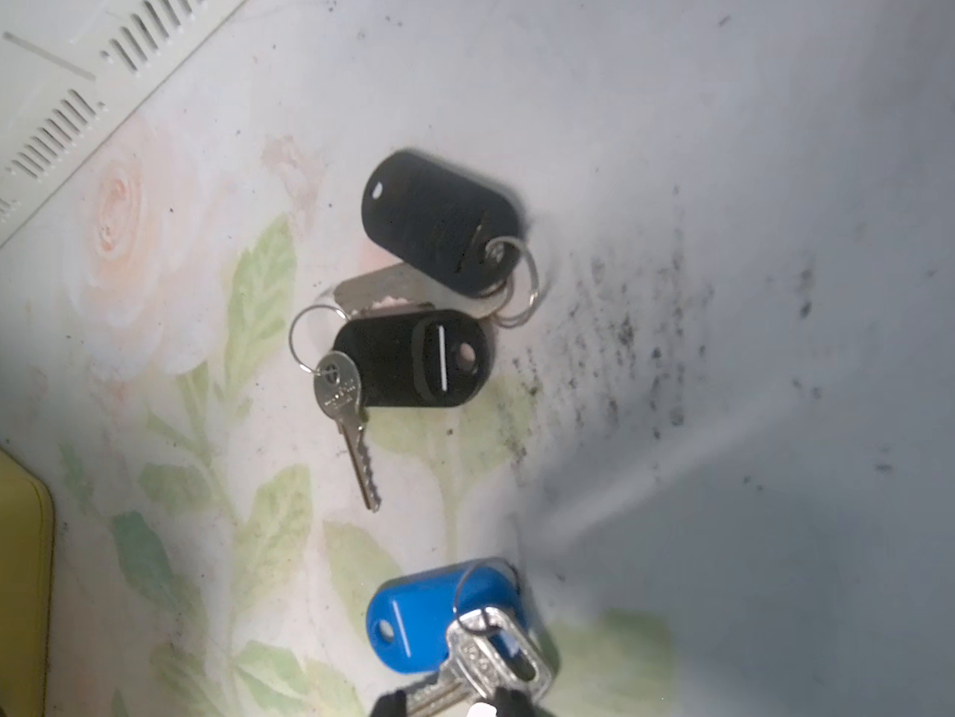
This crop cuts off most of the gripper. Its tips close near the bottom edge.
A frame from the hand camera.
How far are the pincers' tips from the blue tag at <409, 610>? 1.5 inches
